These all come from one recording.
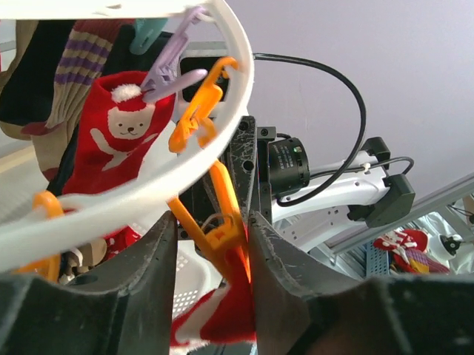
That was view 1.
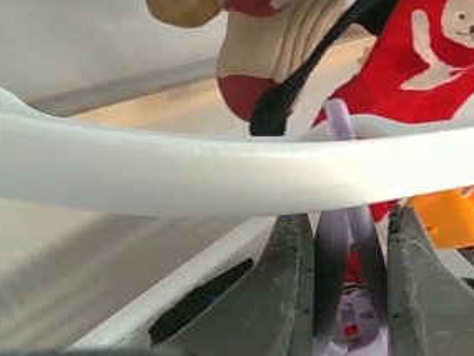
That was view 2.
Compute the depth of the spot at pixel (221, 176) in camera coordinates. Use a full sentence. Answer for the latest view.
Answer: The picture puts the spot at pixel (221, 176) at a depth of 113 mm.
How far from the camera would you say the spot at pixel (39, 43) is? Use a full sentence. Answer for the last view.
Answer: From where the picture was taken, the spot at pixel (39, 43) is about 667 mm away.
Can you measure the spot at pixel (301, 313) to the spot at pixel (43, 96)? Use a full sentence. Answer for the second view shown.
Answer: The real-world distance between the spot at pixel (301, 313) and the spot at pixel (43, 96) is approximately 585 mm.
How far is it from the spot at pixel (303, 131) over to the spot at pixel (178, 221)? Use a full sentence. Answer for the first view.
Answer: From the spot at pixel (303, 131) to the spot at pixel (178, 221) it is 754 mm.
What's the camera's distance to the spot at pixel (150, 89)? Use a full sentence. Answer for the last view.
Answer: The spot at pixel (150, 89) is at a depth of 684 mm.
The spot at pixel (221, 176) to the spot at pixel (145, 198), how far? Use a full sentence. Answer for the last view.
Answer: Going straight from the spot at pixel (221, 176) to the spot at pixel (145, 198) covers 12 mm.
